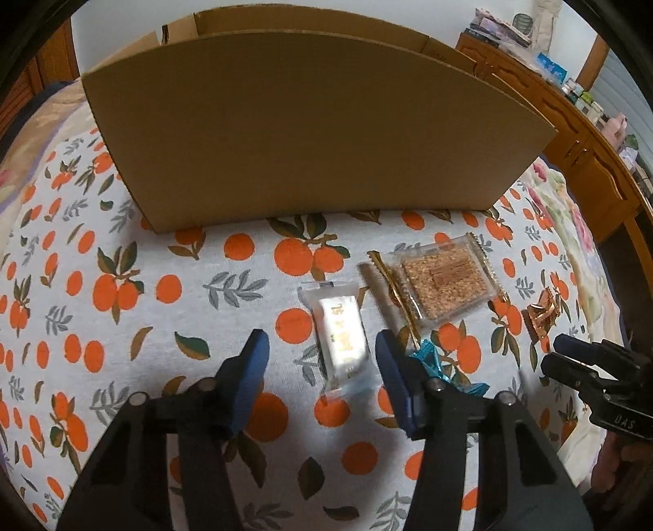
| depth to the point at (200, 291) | 0.137m |
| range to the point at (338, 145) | 0.118m |
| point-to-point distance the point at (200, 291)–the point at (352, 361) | 0.096m |
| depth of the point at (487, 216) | 0.220m |
